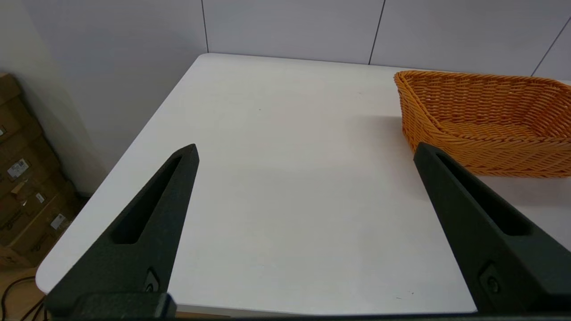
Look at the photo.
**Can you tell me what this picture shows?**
A white table with a brown woven basket on its right side, seen between two dark gripper fingers, with cardboard boxes off to the left.

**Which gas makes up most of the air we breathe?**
Nitrogen

**Is it the orange-tan basket at <486, 120> or the point at <248, 157> that's closer to the camera?**
The point at <248, 157> is the nearer one.

**does the point at <415, 13> sit further than 0.43 m away from the lens
Reply YES or NO.**
YES

**Less than 0.17 m from the camera: is that where the point at <422, 153> is? Reply YES or NO.**
YES

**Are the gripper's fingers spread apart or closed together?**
Spread apart

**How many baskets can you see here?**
One

